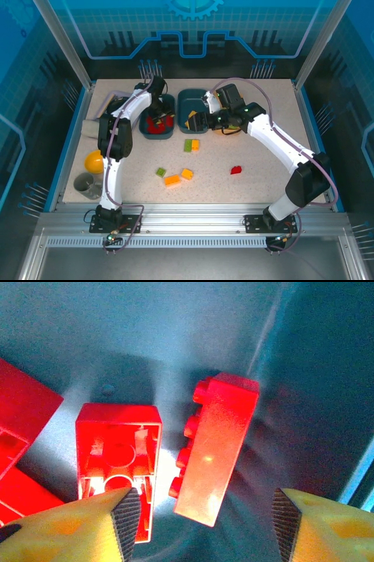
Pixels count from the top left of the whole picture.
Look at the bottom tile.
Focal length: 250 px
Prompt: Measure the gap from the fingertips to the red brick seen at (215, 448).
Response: 20 millimeters.

